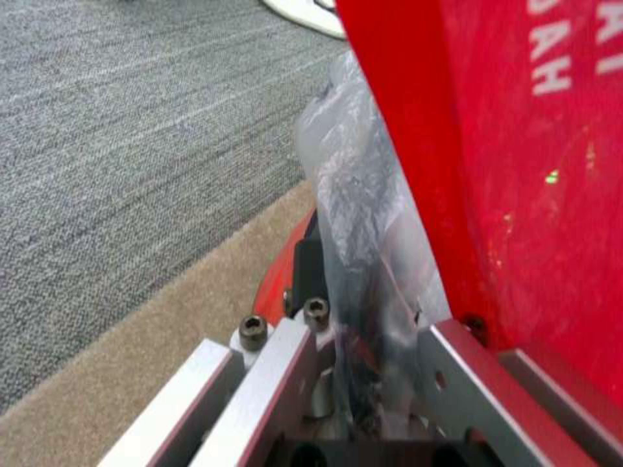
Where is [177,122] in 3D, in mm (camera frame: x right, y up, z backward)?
(-209, 131, -492)

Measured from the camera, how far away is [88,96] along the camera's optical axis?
1.497 ft

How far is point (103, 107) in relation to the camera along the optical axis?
17.99 inches

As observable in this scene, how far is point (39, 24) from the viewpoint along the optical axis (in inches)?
19.05

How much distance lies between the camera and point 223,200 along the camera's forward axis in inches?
18.01

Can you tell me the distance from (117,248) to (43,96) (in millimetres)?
216

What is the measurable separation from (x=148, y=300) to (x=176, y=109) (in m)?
0.255

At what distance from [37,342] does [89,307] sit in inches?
1.85

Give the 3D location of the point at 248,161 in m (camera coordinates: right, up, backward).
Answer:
(-0.099, 0.088, -0.507)

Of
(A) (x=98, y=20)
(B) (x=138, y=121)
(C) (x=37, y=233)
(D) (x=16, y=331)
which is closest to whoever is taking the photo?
(D) (x=16, y=331)

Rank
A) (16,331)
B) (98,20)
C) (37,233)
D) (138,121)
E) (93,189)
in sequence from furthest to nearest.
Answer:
(98,20) → (138,121) → (93,189) → (37,233) → (16,331)

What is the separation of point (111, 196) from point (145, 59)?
0.228m

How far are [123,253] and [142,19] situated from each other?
38.1 centimetres

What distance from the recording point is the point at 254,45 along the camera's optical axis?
0.659 metres

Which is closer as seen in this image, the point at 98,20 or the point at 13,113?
the point at 13,113

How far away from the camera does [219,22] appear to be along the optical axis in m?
0.653

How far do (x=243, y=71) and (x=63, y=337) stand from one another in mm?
445

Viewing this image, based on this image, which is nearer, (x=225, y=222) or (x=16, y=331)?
(x=16, y=331)

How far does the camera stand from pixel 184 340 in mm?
350

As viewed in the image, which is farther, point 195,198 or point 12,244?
point 195,198

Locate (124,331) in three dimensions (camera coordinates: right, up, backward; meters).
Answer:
(-0.199, -0.078, -0.335)

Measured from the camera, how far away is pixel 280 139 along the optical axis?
55.7cm

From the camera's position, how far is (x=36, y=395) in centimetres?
28.8
